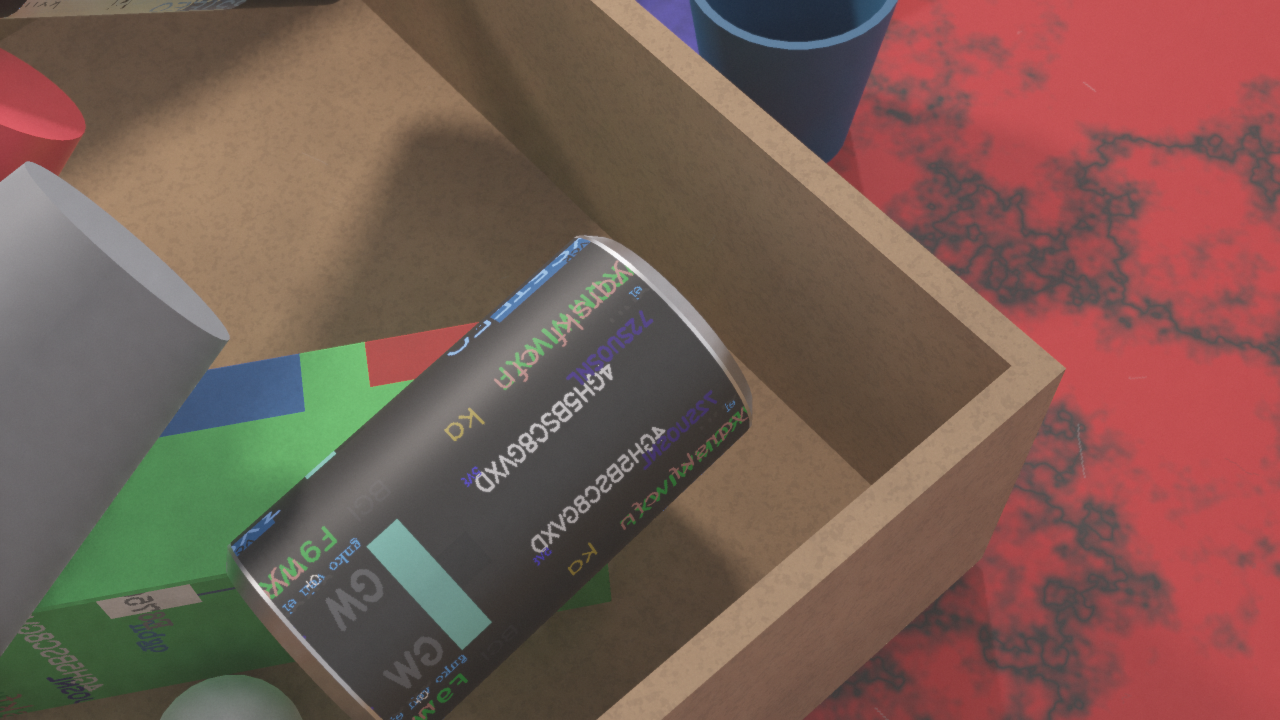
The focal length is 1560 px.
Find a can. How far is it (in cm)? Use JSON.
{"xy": [493, 485], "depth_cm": 35.4}
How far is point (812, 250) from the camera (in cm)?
42.7
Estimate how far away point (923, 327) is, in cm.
40.4
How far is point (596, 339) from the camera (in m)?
0.363
